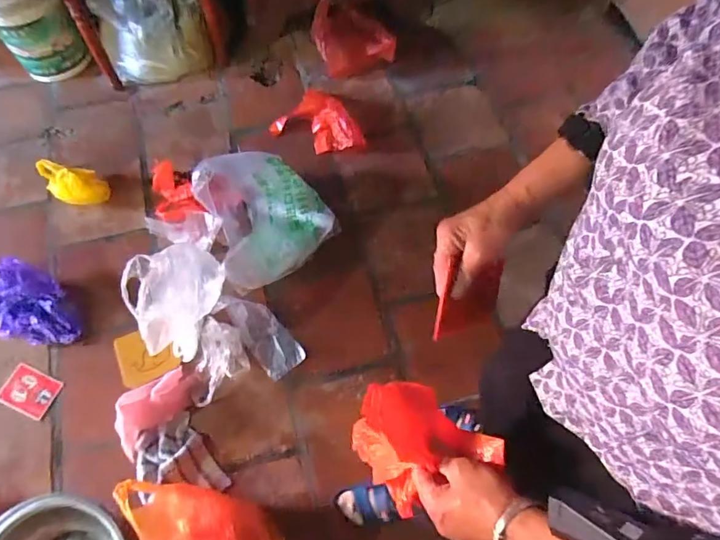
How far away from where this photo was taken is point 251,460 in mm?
1140

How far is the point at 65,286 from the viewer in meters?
1.213

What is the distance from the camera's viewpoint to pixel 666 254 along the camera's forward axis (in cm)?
22.4

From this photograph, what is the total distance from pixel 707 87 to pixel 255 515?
1.108 m

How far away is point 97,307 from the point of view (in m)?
1.256

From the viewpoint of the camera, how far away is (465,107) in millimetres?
1782

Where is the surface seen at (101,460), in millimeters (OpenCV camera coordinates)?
(-699, 515, 1178)

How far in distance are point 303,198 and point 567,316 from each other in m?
1.074

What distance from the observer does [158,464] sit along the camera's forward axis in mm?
1061

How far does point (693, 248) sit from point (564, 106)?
1.858 meters

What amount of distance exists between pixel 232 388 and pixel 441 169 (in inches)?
41.91

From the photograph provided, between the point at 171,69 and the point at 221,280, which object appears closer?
the point at 221,280

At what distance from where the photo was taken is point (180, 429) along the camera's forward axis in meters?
1.123

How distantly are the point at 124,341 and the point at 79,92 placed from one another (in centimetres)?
116.6

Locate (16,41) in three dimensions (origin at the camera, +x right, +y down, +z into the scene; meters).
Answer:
(-1.176, -0.781, 1.497)

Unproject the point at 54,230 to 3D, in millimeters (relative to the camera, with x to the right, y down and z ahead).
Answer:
(-977, -125, 1396)

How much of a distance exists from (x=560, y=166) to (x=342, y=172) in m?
1.217

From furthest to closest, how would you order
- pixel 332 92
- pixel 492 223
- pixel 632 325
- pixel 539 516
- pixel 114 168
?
pixel 332 92 > pixel 114 168 > pixel 492 223 > pixel 539 516 > pixel 632 325

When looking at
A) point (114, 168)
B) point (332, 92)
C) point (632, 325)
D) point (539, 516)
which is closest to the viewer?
point (632, 325)

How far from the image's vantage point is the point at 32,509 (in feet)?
3.109

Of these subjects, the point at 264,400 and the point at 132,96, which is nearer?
the point at 264,400

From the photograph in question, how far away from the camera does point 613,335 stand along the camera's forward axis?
0.280 m

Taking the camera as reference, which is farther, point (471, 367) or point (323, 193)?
point (323, 193)
